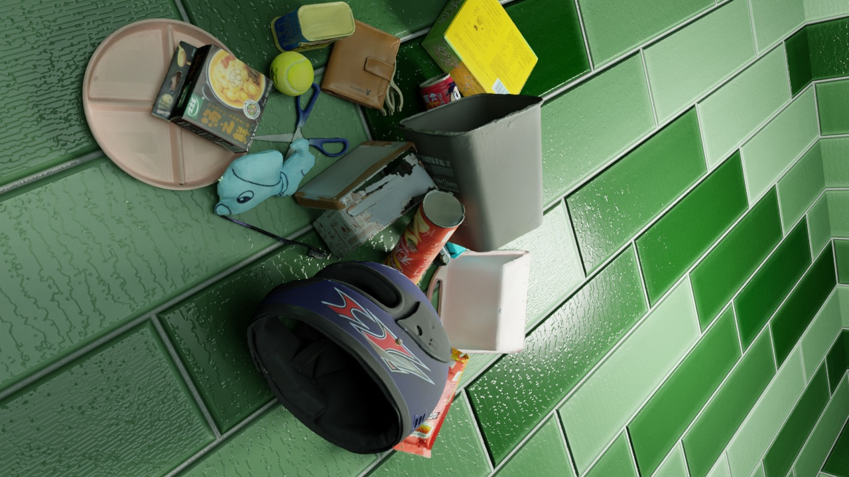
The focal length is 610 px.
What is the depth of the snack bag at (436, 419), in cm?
109.4
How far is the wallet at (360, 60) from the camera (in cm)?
100.7
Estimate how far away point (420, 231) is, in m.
0.968
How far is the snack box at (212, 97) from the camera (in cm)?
83.6
